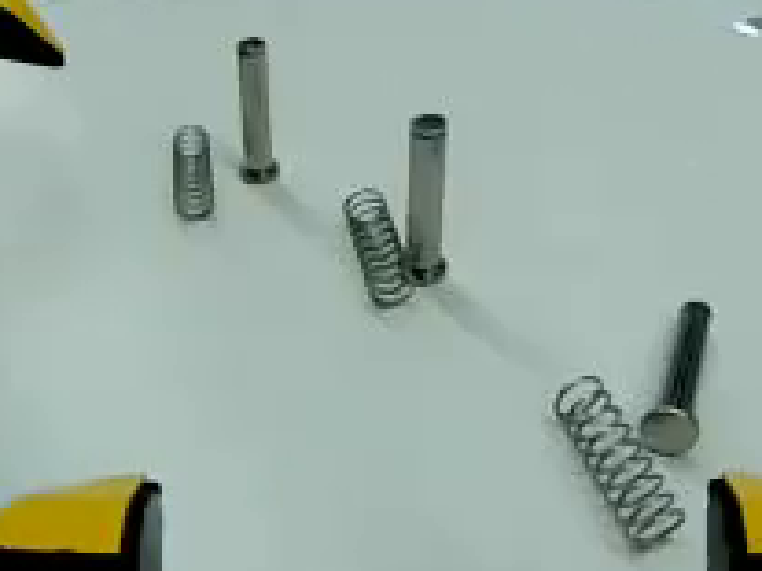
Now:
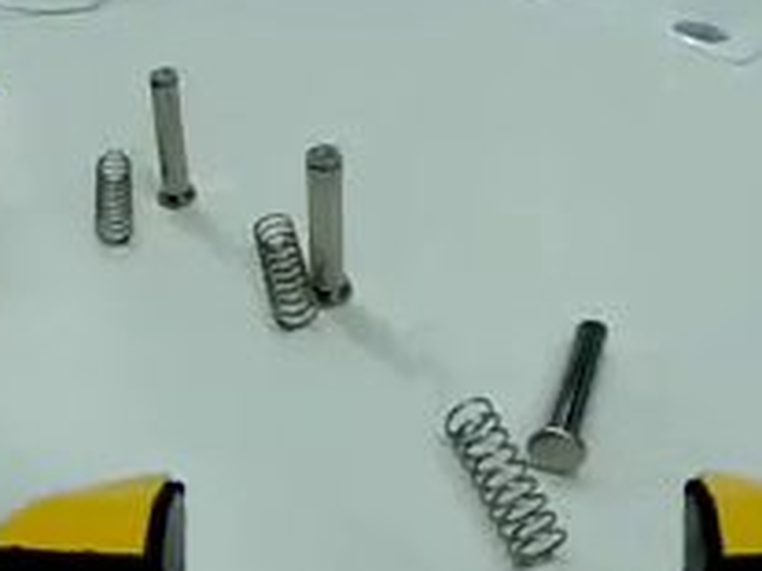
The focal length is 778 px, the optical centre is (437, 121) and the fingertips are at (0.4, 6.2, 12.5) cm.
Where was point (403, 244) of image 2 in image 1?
[493, 225]
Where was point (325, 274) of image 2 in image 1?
[422, 251]
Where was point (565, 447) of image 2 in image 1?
[680, 427]
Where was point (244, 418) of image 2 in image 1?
[332, 397]
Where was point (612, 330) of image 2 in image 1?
[713, 312]
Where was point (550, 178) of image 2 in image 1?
[636, 163]
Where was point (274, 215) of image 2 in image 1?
[365, 191]
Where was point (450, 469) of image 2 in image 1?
[560, 450]
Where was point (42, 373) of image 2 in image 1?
[117, 350]
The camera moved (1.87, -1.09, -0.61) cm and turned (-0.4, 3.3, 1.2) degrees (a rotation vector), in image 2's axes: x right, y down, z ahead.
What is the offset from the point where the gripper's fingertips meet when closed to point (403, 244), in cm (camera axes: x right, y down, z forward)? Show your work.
Match in image 1: (493, 225)
Lens distortion: small
With the camera's turn undone = (493, 225) rotated by (0.4, -3.3, -1.2) degrees = (450, 218)
Shift in x = 450 − 403 = 47 px
Pixels from centre = 450 − 437 = 13 px
Depth = (focal length × move right − pixels from centre × move ahead) ÷ shift = (778 × 1.87 − 13 × (-0.61)) ÷ 47 = (1454.86 − (-7.93)) ÷ 47 = 1462.79 ÷ 47 = 31.1 cm
Right of the camera = (x − centre x) × depth ÷ focal length = (403 − 437) × 31.1 ÷ 778 = -1.4 cm
Down from the camera = (y − centre y) × depth ÷ focal length = (244 − 121) × 31.1 ÷ 778 = 4.9 cm
Offset = (right, down, depth) − fingertips = (-1.4, 4.9, 31.1) − (0.4, 6.2, 12.5) = (-1.8, -1.3, 18.6) cm
Would closing now pinch that exact spot? no
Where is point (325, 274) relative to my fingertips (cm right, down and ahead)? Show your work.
Match in image 1: (422, 251)
Lens distortion: small
With the camera's turn undone = (422, 251) rotated by (0.4, -3.3, -1.2) degrees = (380, 247)
Shift in x = 380 − 325 = 55 px
Pixels from centre = 380 − 437 = -57 px
Depth = (focal length × move right − pixels from centre × move ahead) ÷ shift = (778 × 1.87 − (-57) × (-0.61)) ÷ 55 = (1454.86 − 34.77) ÷ 55 = 1420.09 ÷ 55 = 25.8 cm
Right of the camera ≈ -3.8 cm
Down from the camera ≈ 5.2 cm
Offset = (right, down, depth) − fingertips = (-3.8, 5.2, 25.8) − (0.4, 6.2, 12.5) = (-4.2, -1.0, 13.3) cm
Would closing now pinch that exact spot? no
